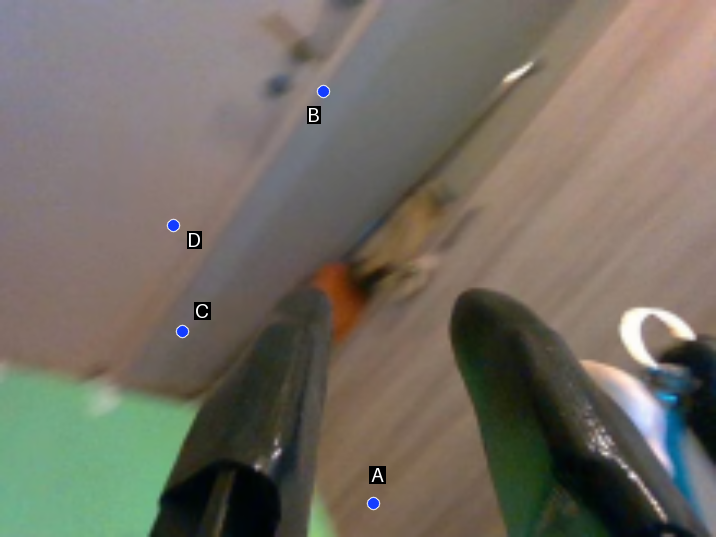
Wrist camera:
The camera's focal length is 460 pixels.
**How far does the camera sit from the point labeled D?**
86 centimetres

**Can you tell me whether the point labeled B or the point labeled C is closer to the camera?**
The point labeled B

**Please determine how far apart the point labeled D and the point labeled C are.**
29 centimetres

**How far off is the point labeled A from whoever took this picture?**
85 centimetres

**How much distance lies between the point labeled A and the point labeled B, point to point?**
79 centimetres

